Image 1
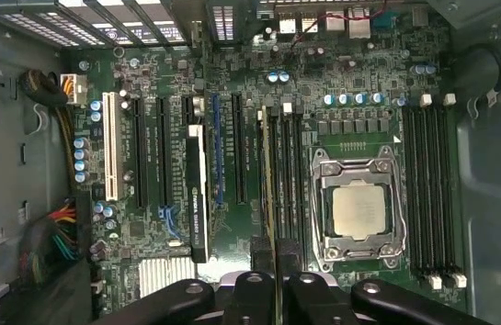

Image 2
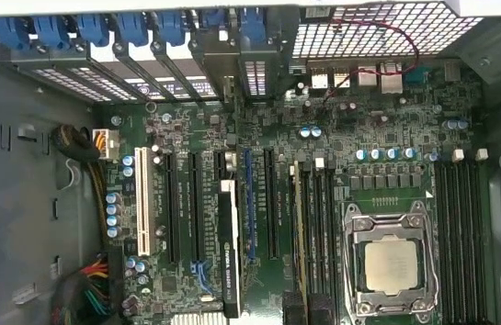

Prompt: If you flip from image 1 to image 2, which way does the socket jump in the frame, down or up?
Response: down

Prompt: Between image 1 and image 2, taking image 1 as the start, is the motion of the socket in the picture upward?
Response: no

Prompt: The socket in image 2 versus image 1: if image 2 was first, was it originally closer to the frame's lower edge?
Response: yes

